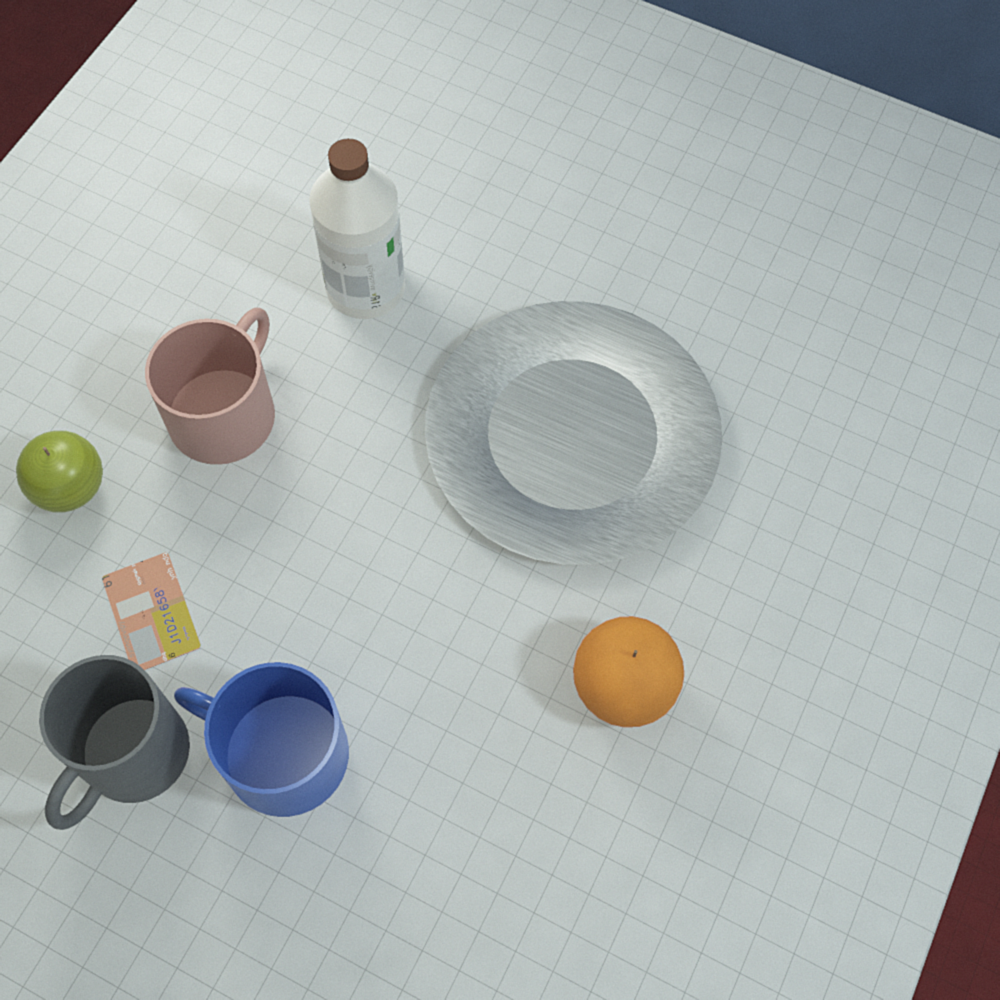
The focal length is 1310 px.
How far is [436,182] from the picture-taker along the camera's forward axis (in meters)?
1.184

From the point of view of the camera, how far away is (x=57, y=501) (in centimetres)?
100.3

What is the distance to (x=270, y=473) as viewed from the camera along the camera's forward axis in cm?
106.0

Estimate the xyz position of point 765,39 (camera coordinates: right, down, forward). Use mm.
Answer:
(254, -440, 1249)

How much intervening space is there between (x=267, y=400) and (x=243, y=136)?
30.4 centimetres

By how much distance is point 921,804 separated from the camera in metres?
0.957

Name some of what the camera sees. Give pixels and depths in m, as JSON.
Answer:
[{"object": "plate", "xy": [573, 432], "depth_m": 1.076}, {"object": "card", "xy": [151, 611], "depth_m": 1.008}]

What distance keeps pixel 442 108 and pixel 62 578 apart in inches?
21.75

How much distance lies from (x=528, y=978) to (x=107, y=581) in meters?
0.436

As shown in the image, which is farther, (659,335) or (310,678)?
(659,335)

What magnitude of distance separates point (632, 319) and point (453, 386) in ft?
0.541

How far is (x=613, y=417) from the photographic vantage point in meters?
1.082

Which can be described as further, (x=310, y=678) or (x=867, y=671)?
(x=867, y=671)

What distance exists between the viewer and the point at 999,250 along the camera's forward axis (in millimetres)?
1164

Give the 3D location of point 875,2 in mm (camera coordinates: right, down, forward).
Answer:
(332, -440, 1155)

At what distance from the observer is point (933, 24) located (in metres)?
1.146

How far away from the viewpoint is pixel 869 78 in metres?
1.229
